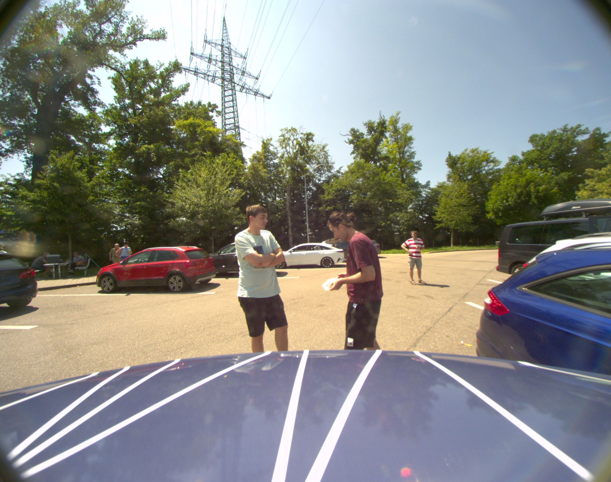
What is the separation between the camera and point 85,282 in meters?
9.50

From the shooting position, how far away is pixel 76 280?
10398 mm

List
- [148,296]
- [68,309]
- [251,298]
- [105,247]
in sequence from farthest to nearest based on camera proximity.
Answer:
1. [105,247]
2. [148,296]
3. [68,309]
4. [251,298]

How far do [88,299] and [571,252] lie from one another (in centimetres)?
1185

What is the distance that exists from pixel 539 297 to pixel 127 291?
34.4 ft

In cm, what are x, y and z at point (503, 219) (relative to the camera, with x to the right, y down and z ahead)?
(2389, -292, 2606)

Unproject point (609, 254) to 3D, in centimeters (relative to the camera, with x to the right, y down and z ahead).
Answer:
(411, 14, 291)

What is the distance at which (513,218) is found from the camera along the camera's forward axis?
2592 cm

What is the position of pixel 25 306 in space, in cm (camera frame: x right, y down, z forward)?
(-707, 159, 539)

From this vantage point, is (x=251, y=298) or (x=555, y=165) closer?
(x=251, y=298)

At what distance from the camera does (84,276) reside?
10504 millimetres

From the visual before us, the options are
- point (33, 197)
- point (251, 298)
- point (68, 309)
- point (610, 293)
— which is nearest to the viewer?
point (610, 293)

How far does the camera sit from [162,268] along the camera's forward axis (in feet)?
22.6

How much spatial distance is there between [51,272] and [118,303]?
6.81 metres

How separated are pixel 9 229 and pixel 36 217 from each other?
385 inches

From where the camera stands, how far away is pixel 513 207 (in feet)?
80.9

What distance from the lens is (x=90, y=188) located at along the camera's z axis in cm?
1225

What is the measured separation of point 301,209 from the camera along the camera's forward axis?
95.5ft

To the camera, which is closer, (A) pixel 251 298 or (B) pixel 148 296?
(A) pixel 251 298

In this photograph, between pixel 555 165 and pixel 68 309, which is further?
pixel 555 165

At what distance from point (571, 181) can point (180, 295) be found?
7317cm

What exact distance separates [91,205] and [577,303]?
60.2 feet

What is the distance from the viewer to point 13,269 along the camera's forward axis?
5.36 m
